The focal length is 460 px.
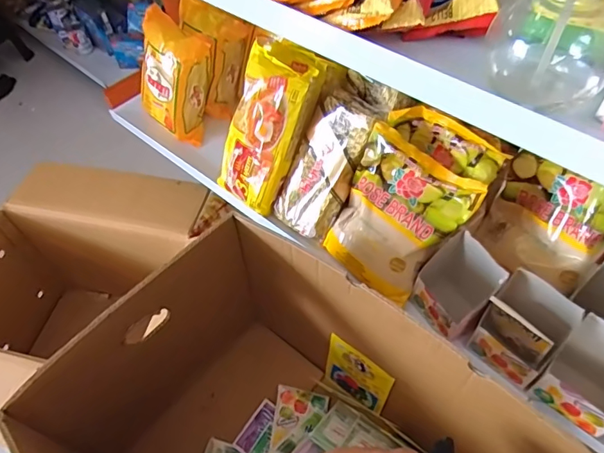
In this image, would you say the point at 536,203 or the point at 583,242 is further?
the point at 536,203

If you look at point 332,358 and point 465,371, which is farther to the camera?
point 332,358

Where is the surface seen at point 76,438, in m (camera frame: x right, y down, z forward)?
(-0.266, 0.250, 0.541)

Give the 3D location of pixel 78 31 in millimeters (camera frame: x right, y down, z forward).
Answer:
(-869, -761, 1786)

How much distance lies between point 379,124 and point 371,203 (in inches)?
4.19

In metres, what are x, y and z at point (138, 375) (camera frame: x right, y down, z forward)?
(-0.205, 0.186, 0.576)

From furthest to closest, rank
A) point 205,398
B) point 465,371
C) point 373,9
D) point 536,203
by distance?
1. point 205,398
2. point 536,203
3. point 465,371
4. point 373,9

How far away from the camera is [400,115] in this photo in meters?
0.621

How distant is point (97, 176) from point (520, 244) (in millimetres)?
881

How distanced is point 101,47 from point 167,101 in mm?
1250

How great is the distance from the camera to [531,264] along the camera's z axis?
23.80 inches

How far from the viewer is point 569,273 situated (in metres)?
0.574

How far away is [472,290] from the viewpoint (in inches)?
24.08

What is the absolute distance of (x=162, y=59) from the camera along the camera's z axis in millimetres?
761

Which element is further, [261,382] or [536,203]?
[261,382]

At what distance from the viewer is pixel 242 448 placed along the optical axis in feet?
2.100

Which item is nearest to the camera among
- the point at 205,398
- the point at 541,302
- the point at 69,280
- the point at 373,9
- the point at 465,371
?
the point at 373,9

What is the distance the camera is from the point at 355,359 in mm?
618

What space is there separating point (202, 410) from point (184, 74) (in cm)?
53.8

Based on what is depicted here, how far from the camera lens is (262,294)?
0.692 meters

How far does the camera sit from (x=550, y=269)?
23.15 inches

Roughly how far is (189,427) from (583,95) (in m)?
0.637

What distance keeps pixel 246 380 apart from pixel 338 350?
0.583 feet
